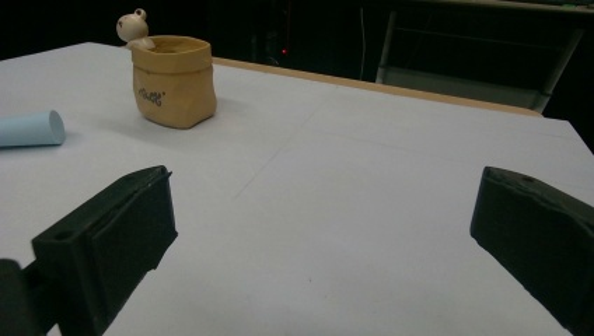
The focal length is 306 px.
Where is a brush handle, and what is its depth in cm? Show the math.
Position in the image: (32, 129)
Endpoints: (31, 113), (33, 146)
Size in pixels = √((33 - 31)² + (146 - 113)²) = 33 px
Real size ≈ 2.8 cm
Depth = focal length × real size / size in pixels = 306 × 2.8 / 33 = 26.0 cm
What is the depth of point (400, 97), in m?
0.41
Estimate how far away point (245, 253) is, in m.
0.18
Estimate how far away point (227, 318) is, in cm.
15.0
